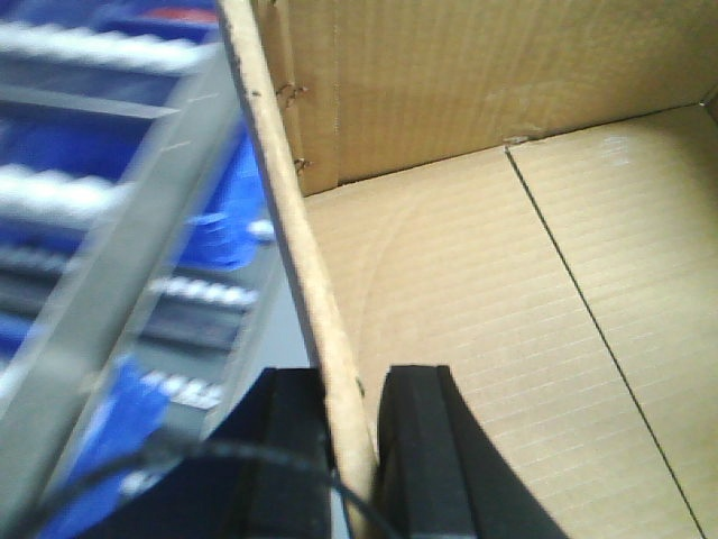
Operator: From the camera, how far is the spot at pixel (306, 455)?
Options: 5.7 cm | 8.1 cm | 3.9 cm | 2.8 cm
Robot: 8.1 cm
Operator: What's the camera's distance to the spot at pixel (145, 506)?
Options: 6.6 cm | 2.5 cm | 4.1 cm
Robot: 6.6 cm
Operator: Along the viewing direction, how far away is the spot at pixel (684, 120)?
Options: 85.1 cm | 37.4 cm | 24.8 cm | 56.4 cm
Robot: 37.4 cm
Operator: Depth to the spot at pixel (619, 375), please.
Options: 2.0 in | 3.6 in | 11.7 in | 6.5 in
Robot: 11.7 in
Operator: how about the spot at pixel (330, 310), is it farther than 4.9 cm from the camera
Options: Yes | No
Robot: Yes
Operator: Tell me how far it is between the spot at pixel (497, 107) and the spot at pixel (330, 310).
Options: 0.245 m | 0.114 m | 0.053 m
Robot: 0.245 m
